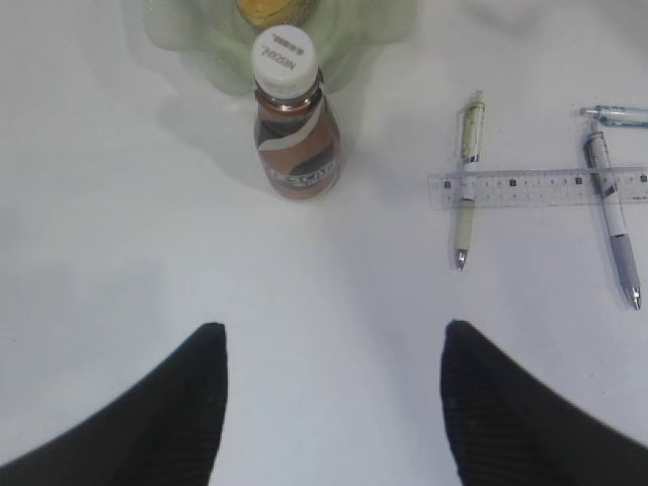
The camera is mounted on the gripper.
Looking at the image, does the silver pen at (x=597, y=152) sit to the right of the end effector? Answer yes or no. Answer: Yes.
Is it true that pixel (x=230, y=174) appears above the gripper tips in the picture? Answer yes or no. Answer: Yes.
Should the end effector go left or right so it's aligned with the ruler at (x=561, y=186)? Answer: Right.
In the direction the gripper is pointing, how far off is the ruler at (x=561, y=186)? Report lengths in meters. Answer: 0.276 m.
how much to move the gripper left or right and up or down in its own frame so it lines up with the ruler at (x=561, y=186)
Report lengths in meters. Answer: Right 0.180 m / down 0.038 m.
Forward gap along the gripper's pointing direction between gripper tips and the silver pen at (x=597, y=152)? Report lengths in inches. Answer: 11.3 in.
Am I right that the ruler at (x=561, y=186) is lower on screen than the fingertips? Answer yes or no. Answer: No.
